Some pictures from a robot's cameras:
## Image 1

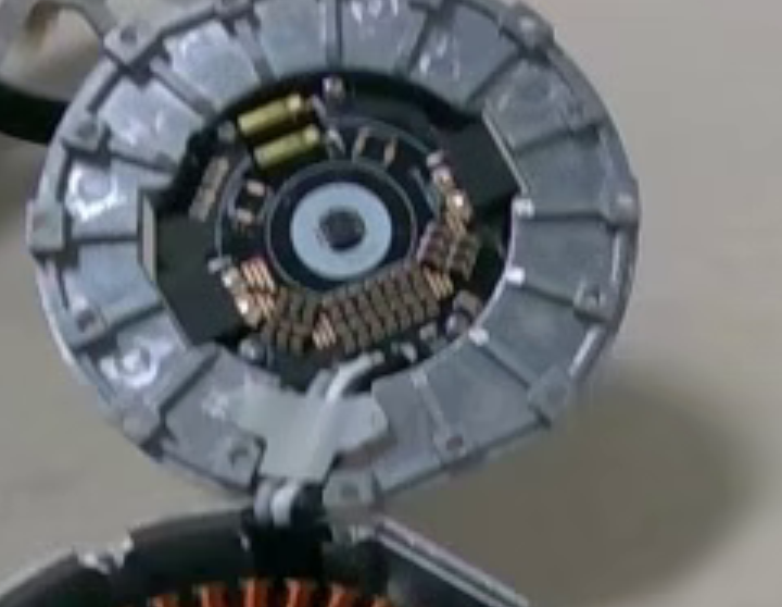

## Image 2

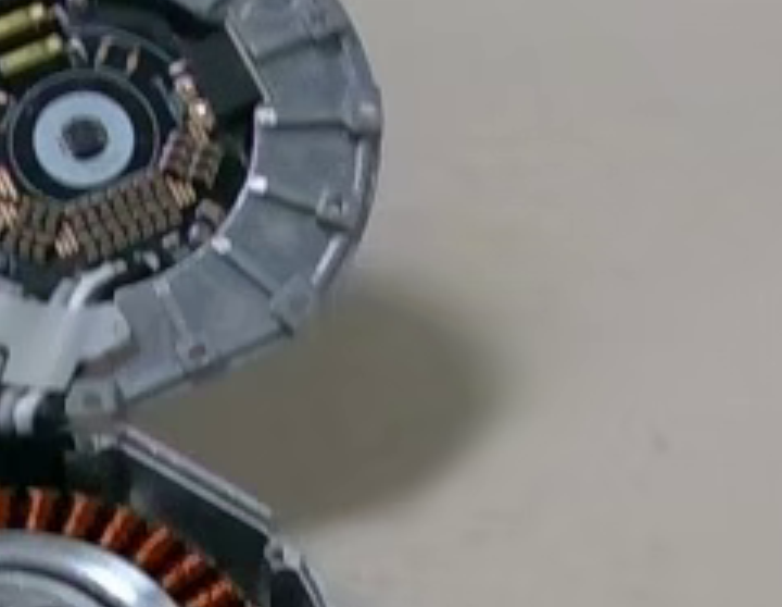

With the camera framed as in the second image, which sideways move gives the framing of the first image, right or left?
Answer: left
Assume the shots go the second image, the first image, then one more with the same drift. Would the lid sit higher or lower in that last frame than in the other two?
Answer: lower
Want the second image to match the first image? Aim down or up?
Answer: up
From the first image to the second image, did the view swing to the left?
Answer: no
